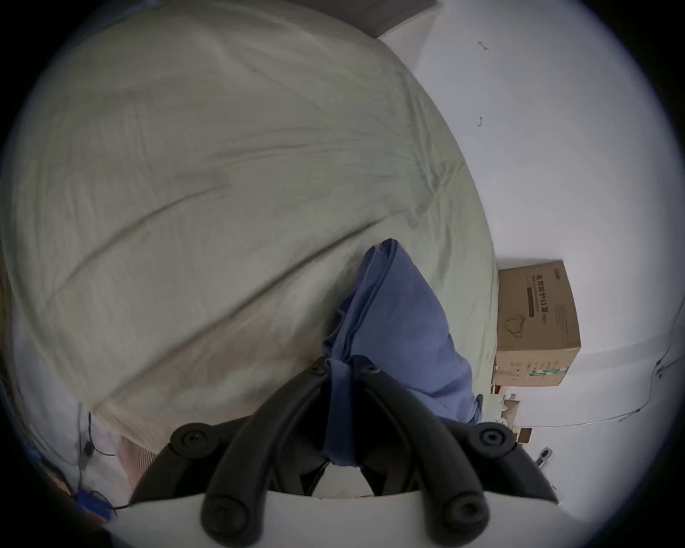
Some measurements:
The spot at <356, 208> or the spot at <253, 154>, which one's closer?
(a) the spot at <253, 154>
(b) the spot at <356, 208>
-> a
Depth to the spot at <305, 382>, please.
(a) 0.232 m
(b) 0.078 m
(c) 0.134 m
-> b
I want to know how far the spot at <462, 120> is from the camera.
(a) 0.356 m
(b) 0.659 m
-> b
Is the spot at <517, 252> less than 0.4 m away from where the picture was taken?
(a) No
(b) Yes
-> a
Who is nearer to the camera, the spot at <401, 110> or the spot at <360, 166>?
(a) the spot at <360, 166>
(b) the spot at <401, 110>
-> a
